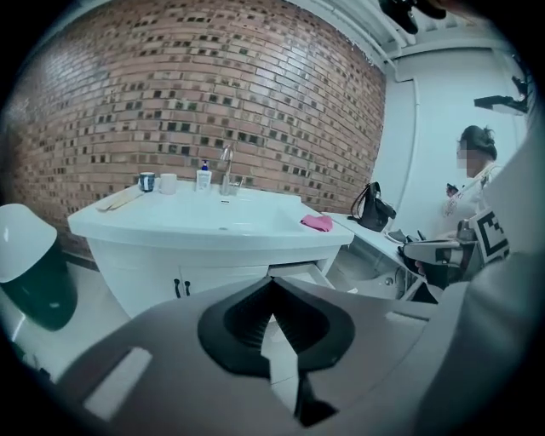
Prompt: Kindly provide the distance between the drawer at (298, 273) and the surface at (242, 167).
Response: 0.665 metres

Prompt: The drawer at (298, 273) or the surface at (271, 140): which one is nearer the camera?
Response: The drawer at (298, 273)

Prompt: Please report the distance between the lens and the surface at (218, 129).
Response: 0.596 metres

Prompt: Does the camera see the surface at (364, 197) from a shorter distance than the surface at (242, 167)? Reply YES or NO.
Response: NO

